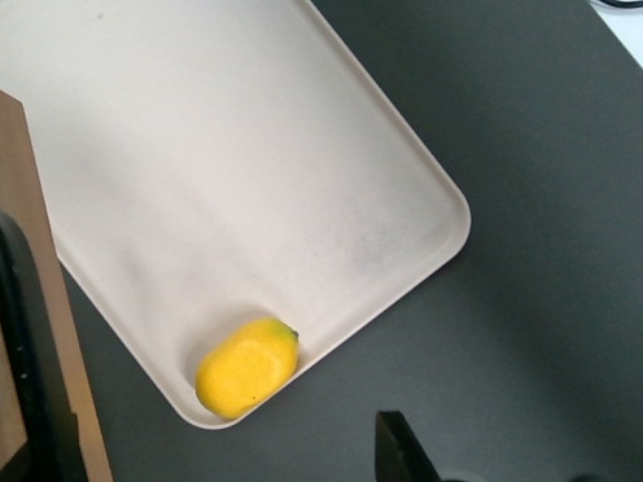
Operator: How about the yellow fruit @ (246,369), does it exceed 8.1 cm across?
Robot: No.
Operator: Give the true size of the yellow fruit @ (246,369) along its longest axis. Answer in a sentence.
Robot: I'd say 8.2 cm.
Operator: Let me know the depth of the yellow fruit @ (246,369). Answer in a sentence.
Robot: The depth is 34.1 cm.
